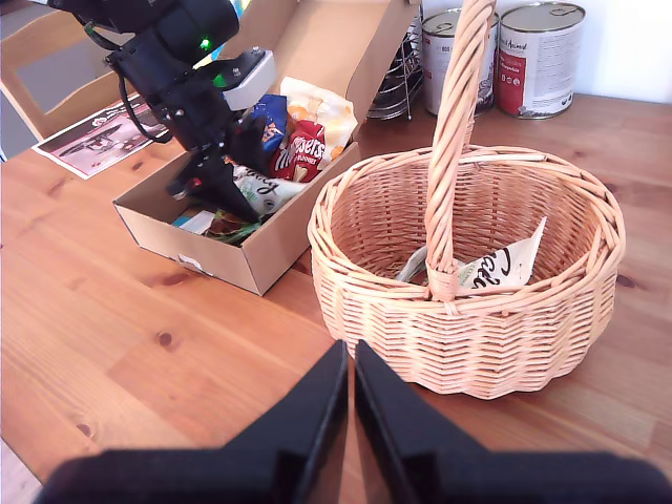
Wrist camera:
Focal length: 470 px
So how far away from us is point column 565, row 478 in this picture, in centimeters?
The camera is 5 centimeters from point column 565, row 478.
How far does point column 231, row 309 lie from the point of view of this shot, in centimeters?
Point column 231, row 309 sits about 47 centimeters away.
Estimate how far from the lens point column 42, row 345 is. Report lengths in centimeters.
48 centimeters.
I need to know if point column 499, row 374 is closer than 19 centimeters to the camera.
no
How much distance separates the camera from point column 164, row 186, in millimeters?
Somewhere near 586 millimeters.
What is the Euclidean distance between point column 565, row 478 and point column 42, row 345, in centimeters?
Approximately 54 centimeters.
